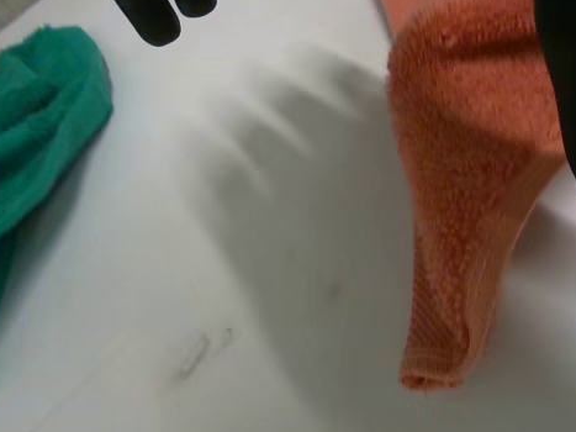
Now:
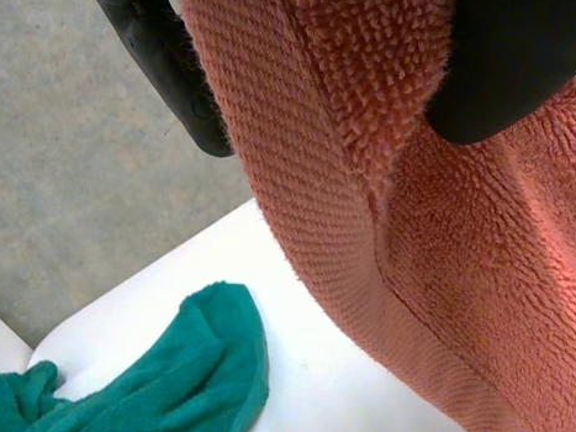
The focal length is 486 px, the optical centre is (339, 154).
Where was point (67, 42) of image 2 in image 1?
out of view
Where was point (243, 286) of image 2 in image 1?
[75, 28]
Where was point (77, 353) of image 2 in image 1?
out of view
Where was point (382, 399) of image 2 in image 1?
[249, 71]
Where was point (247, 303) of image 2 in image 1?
[80, 39]
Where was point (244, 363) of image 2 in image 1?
[78, 87]
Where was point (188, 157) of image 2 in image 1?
out of view
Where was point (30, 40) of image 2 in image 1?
out of view
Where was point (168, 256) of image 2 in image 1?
out of view
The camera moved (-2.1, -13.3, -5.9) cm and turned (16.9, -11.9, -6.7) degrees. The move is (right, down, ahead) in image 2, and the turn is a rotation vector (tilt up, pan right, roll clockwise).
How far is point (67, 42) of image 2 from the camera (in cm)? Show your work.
Same point in image 1: out of view, so can't triangulate
Depth ≈ 57.6 cm
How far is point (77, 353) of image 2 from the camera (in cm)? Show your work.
Same point in image 1: out of view, so can't triangulate
Depth ≈ 56.0 cm
